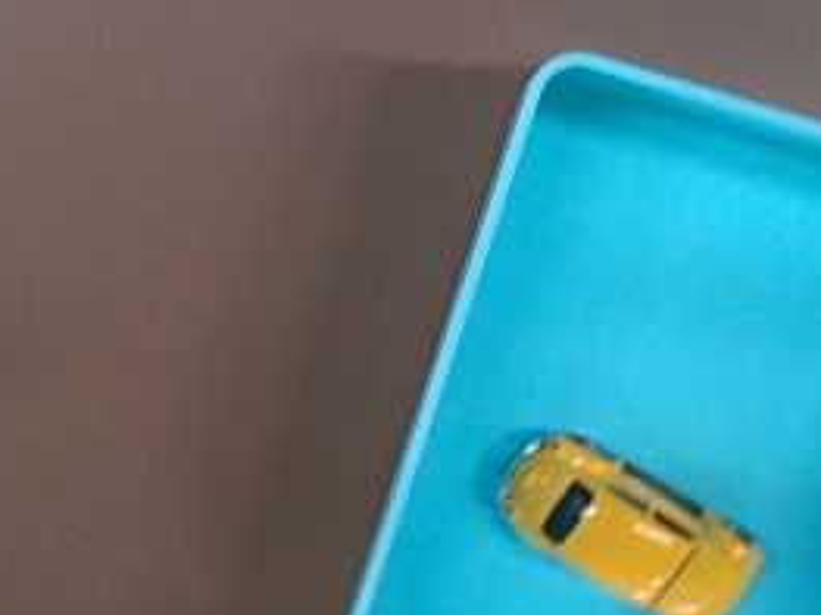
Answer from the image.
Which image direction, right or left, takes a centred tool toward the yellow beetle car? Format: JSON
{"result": "right"}
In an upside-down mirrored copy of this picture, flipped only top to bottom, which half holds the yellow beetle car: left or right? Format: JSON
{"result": "right"}
